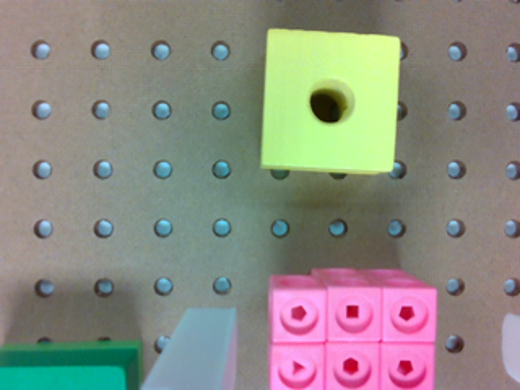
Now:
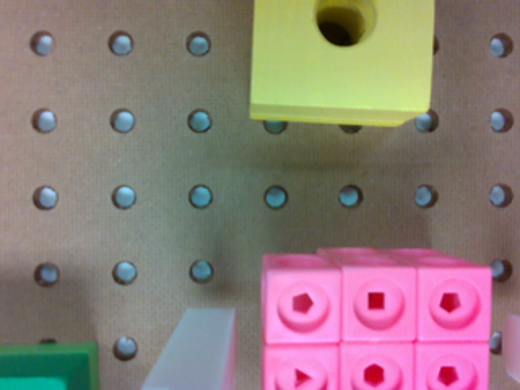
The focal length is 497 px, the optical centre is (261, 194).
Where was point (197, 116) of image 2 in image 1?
[219, 165]
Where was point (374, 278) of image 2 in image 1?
[351, 295]
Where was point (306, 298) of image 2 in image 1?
[301, 309]
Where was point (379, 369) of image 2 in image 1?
[354, 362]
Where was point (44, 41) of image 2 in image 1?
[103, 108]
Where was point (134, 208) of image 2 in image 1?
[170, 237]
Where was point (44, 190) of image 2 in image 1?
[102, 223]
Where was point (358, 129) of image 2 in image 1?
[344, 176]
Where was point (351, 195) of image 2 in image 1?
[339, 227]
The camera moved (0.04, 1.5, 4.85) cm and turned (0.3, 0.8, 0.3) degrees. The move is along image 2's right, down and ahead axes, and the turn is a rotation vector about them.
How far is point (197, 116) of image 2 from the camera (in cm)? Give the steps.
In image 1: (219, 165)
Lens distortion: small
Corrected for the turn = (219, 165) rotated by (-0.3, -0.8, -0.3) degrees = (212, 168)
Shift in y = 168 - 116 = 52 px
Pixels from centre = 168 - 194 = -26 px
Depth = (focal length * move down - pixels from centre * move ahead) / shift = (497 * 1.5 - (-26) * 4.85) / 52 = (745.5 - (-126.1)) / 52 = 871.6 / 52 = 16.8 cm
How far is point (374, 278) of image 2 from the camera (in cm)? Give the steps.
In image 1: (351, 295)
Lens distortion: small
Corrected for the turn = (351, 295) rotated by (-0.3, -0.8, -0.3) degrees = (344, 297)
Shift in x = 344 - 374 = -30 px
Pixels from centre = 344 - 261 = 83 px
Depth = (focal length * move right - pixels from centre * move ahead) / shift = (497 * 0.04 - 83 * 4.85) / (-30) = (19.88 - 402.55) / (-30) = -382.67 / (-30) = 12.8 cm
